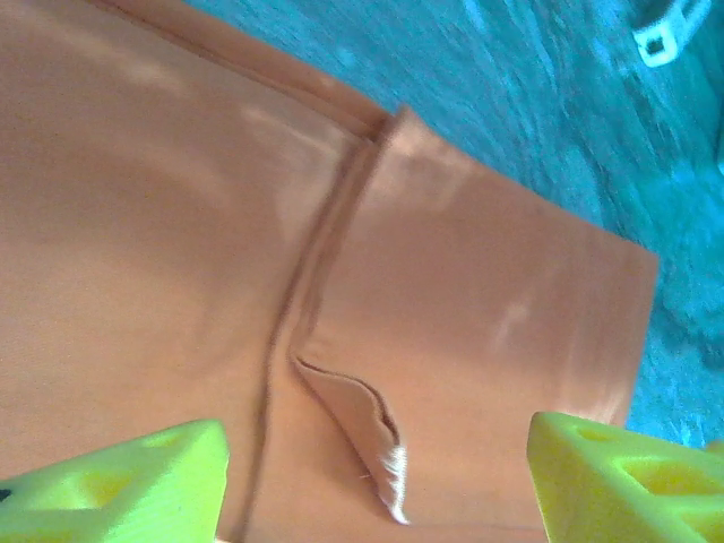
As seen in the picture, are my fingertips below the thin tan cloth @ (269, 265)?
yes
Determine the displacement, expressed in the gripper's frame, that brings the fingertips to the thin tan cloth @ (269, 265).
left: 2.1 inches; down: 0.9 inches; forward: 5.4 inches
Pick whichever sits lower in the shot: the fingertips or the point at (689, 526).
the point at (689, 526)
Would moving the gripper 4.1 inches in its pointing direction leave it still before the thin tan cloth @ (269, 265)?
yes
